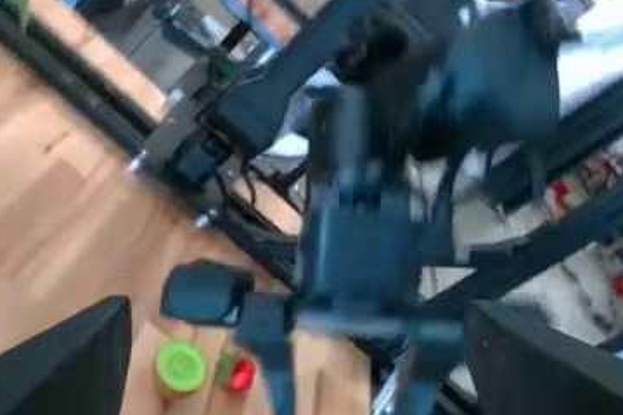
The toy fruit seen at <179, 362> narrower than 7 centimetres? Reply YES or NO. YES
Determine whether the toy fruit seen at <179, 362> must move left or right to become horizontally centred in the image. right
